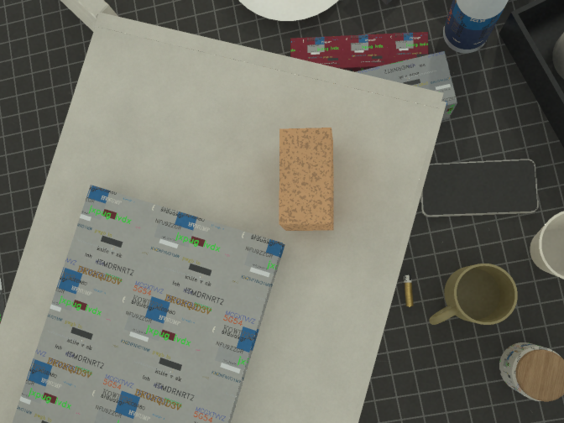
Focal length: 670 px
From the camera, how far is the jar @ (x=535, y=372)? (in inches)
Roughly 32.6 inches
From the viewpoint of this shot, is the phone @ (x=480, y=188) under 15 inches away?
No
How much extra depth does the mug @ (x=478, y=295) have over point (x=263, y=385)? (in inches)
Roughly 19.4 inches
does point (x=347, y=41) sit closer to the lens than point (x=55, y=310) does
No
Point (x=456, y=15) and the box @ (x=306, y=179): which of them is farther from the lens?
Point (x=456, y=15)
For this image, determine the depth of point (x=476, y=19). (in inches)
Roughly 34.1 inches
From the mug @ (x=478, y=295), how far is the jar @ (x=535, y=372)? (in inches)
Roughly 5.5 inches
